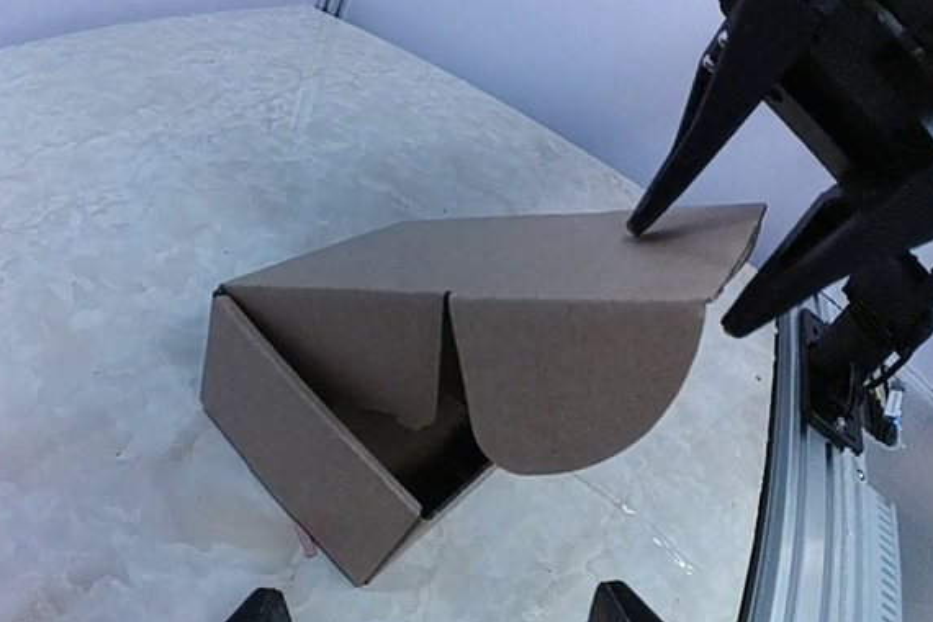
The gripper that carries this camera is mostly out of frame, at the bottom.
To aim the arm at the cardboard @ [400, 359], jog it 10 millimetres to the left and 6 millimetres up.
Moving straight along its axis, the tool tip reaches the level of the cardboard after 83 millimetres.
